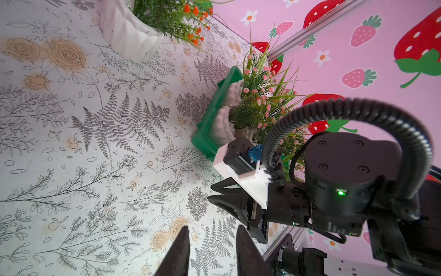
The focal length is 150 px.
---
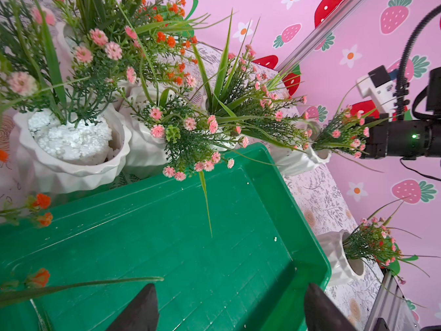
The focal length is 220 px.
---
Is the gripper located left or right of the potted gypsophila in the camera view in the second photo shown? left
